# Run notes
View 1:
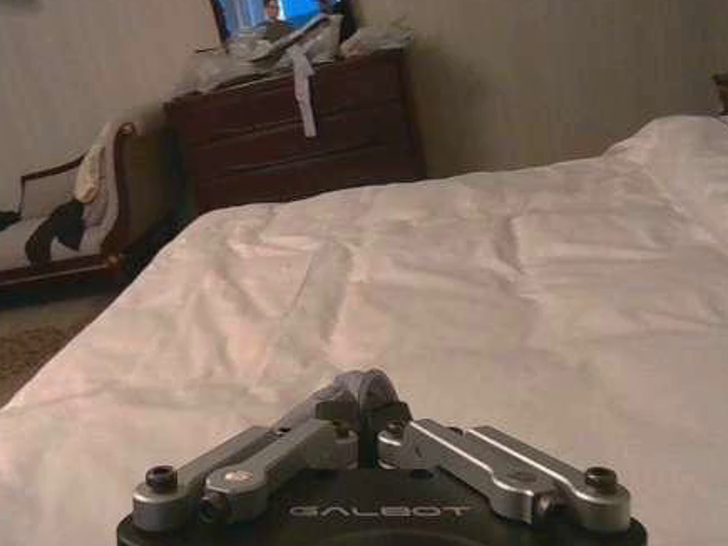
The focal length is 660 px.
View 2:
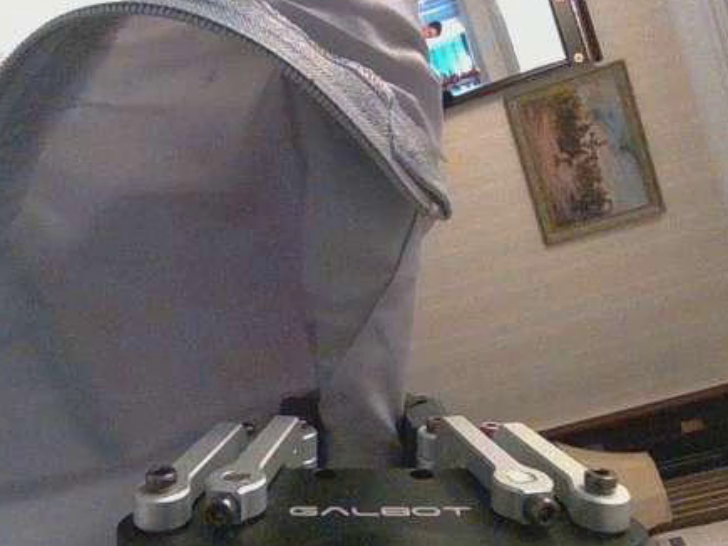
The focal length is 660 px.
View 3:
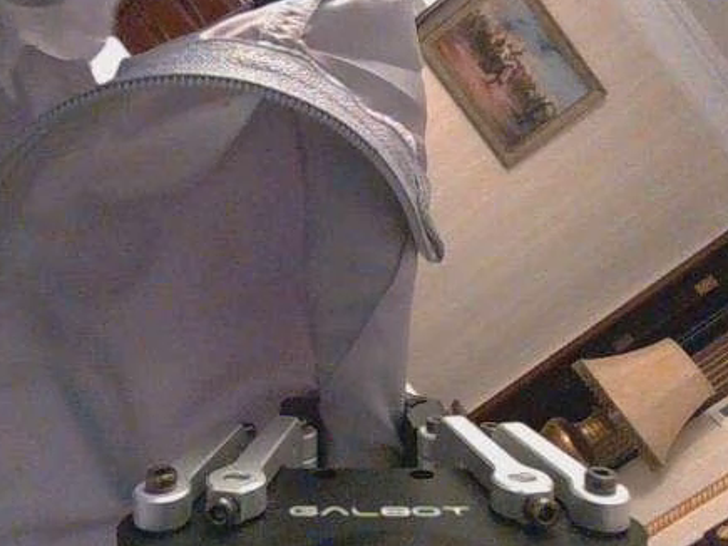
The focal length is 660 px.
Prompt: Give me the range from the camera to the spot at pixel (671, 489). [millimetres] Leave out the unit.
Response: 2242

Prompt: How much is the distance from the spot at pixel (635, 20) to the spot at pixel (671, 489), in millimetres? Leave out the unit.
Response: 2322

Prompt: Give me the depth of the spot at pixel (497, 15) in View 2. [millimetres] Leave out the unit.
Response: 3412

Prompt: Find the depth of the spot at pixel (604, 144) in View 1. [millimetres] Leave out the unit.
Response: 3502

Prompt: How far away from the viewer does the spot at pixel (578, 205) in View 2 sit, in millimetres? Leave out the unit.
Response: 3537

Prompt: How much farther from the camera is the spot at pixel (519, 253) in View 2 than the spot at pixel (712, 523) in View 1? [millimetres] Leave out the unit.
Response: 3110

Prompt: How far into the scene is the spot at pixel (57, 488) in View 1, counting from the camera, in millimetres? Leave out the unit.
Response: 696

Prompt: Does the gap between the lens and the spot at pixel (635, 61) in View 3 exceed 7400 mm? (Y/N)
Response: N

